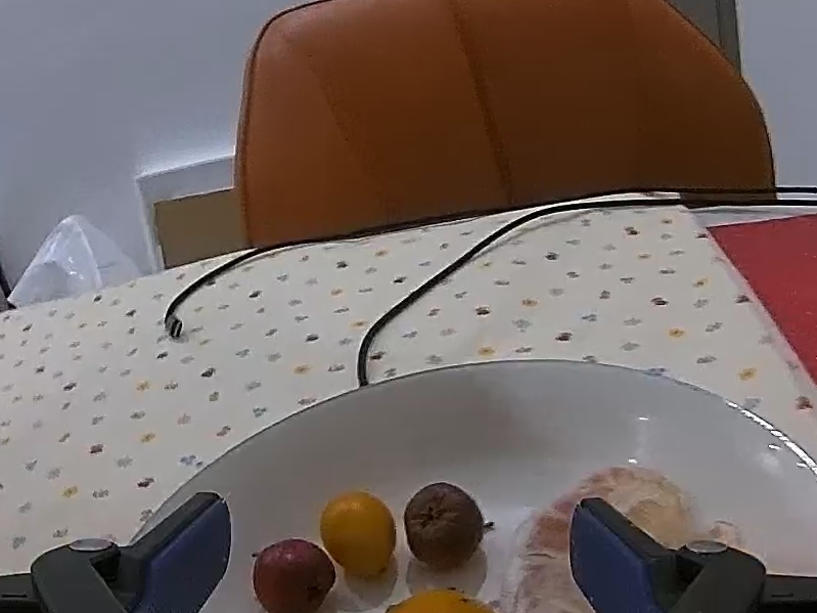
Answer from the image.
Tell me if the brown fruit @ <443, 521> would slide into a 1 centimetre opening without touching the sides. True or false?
False

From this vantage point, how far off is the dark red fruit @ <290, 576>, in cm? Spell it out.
Twenty-two centimetres

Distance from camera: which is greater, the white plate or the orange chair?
The orange chair

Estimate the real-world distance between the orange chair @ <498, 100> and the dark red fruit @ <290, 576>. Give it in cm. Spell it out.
Fifty-two centimetres

